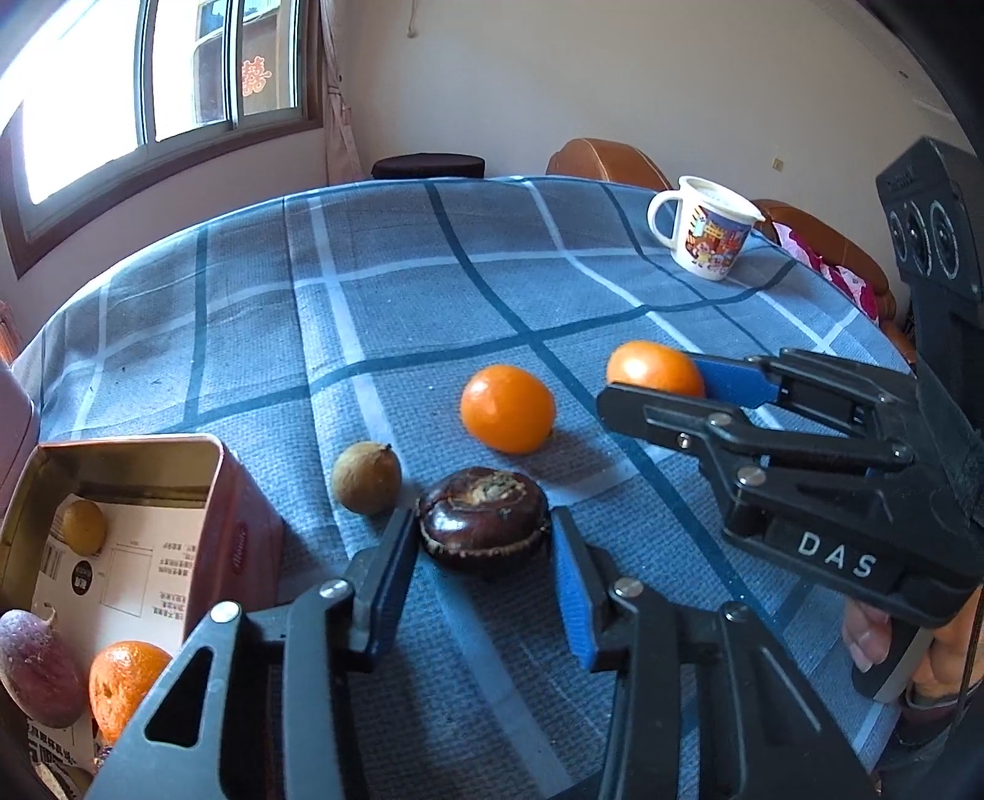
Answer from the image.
(1) quick one: x, y, z of the printed mug from the camera in millimetres? axes x right, y down, z forward.
Solution: 232, -199, 288
